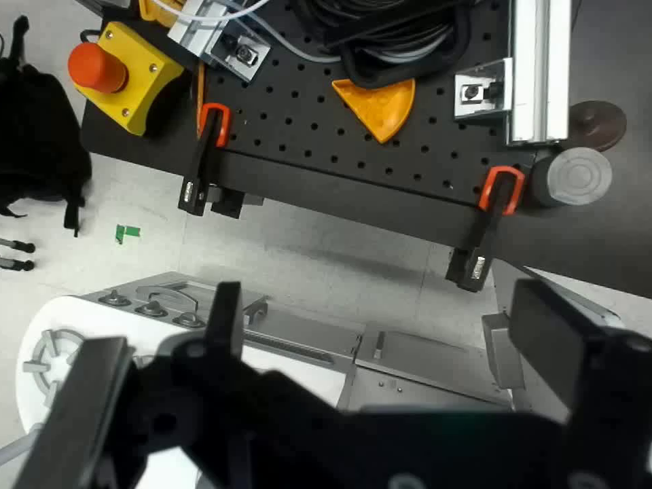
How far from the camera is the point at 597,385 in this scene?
9.9cm

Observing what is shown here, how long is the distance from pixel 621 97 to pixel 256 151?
1.157 feet

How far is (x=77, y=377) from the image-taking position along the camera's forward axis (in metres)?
0.099

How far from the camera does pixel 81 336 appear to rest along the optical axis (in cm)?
84.4

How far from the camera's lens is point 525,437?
0.303ft

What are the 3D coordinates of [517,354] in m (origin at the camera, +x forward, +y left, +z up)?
(0.670, -0.248, -0.143)

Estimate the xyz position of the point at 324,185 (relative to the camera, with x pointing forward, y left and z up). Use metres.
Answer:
(0.531, 0.003, 0.063)

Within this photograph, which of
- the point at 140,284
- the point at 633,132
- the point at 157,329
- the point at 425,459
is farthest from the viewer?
the point at 140,284

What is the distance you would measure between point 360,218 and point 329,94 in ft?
0.430

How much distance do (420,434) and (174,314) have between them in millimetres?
837

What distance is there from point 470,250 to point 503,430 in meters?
0.428

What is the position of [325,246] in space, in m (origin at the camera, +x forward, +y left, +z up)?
(1.229, 0.002, -0.006)

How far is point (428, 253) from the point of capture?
1183 mm

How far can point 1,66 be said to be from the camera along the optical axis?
1.095 meters

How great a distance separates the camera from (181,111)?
55.9cm

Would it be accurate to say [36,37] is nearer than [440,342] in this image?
No

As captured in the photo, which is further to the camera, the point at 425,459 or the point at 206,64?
the point at 206,64

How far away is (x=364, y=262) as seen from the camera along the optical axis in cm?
121.3

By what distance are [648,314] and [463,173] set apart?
2.788 feet

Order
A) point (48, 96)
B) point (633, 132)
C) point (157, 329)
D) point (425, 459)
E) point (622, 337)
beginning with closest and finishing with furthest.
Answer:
1. point (425, 459)
2. point (622, 337)
3. point (633, 132)
4. point (157, 329)
5. point (48, 96)

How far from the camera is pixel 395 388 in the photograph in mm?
838

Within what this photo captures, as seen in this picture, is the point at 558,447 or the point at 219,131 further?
the point at 219,131

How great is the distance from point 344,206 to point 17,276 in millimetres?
1284
